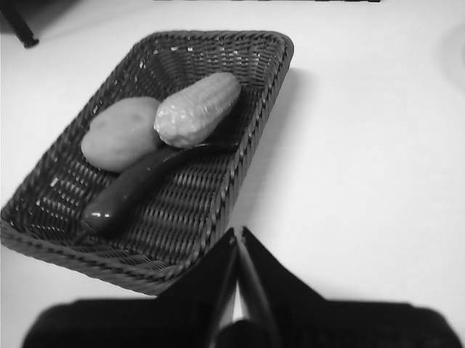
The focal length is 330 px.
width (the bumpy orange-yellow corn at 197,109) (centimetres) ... 4.8
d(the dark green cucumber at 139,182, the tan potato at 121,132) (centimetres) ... 4.9
